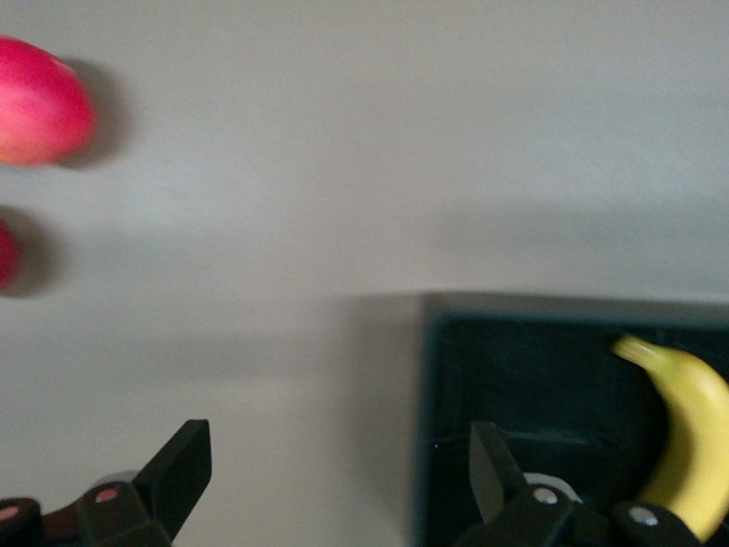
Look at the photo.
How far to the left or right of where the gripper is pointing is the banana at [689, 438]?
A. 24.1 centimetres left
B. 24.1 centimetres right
B.
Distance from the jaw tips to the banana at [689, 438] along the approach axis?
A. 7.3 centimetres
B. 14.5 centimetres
B.
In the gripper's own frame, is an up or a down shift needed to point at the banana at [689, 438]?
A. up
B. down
B.
